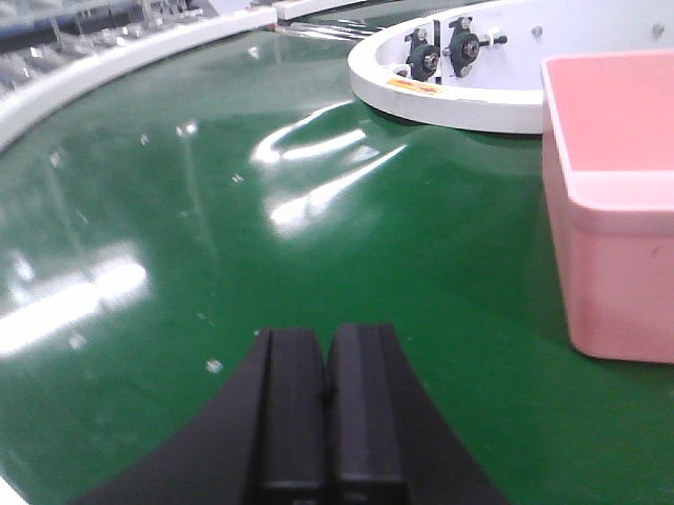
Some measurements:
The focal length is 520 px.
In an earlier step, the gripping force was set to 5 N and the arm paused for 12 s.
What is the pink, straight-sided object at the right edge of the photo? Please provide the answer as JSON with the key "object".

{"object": "bin"}

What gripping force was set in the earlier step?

5 N

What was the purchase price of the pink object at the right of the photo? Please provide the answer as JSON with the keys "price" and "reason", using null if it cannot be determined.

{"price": null, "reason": "The price cannot be determined from the photo."}

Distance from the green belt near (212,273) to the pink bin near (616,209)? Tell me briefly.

Best guess: 28.7 centimetres.

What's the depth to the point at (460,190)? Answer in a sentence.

I'd say 46.6 centimetres.

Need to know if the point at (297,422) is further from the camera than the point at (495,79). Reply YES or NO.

NO

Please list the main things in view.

Pink bin, shiny green surface, white curved rim, black knob-like parts, dark gripper fingers

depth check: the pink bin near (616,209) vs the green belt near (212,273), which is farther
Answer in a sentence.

That would be the green belt.

